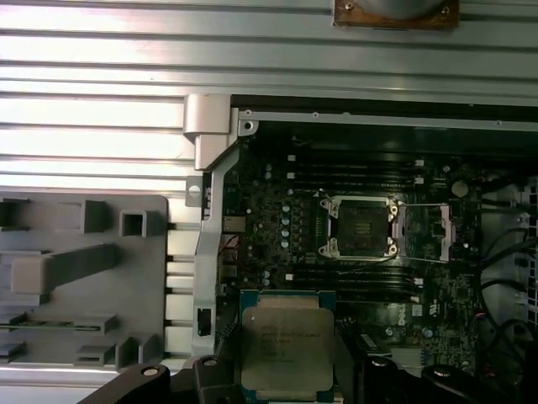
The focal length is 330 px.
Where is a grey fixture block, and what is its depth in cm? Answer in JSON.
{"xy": [36, 275], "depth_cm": 26.7}
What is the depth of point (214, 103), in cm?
24.5
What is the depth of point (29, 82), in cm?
41.9
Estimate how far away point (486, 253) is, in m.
0.396
